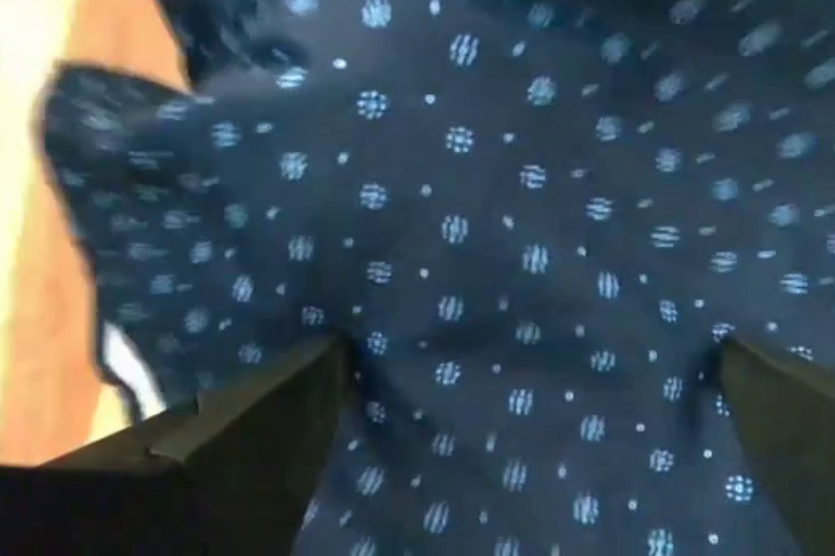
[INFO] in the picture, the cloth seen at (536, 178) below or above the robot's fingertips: above
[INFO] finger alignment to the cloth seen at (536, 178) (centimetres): 0 right / 4 up
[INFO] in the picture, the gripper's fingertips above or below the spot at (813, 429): above
